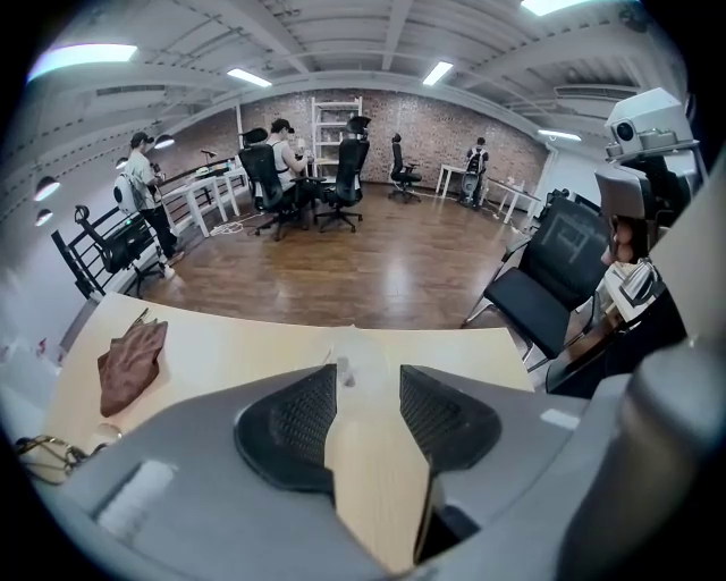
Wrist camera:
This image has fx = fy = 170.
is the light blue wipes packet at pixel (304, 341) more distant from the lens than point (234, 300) The camera can't see the light blue wipes packet from here.
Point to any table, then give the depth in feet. (228, 345), 0.6 ft
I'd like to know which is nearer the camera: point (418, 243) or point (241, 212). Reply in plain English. Going with point (418, 243).
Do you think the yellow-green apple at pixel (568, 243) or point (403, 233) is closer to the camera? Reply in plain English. I can't tell, because I don't see any yellow-green apple.
